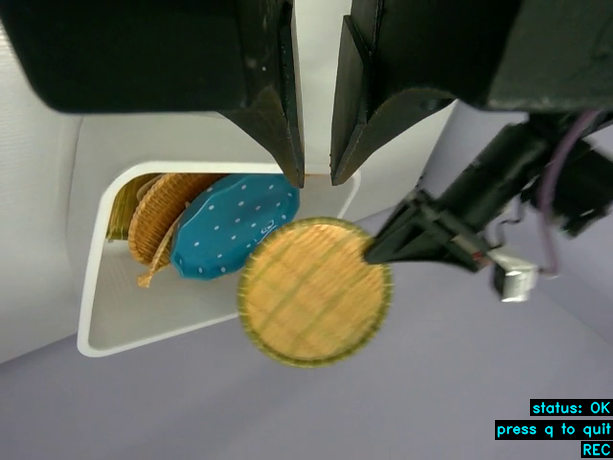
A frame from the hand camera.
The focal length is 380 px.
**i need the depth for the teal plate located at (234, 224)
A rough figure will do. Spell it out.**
fifty centimetres

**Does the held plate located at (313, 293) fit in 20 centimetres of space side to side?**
yes

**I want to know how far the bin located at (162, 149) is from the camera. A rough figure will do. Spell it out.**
thirty-five centimetres

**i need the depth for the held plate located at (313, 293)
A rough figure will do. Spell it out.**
forty-three centimetres

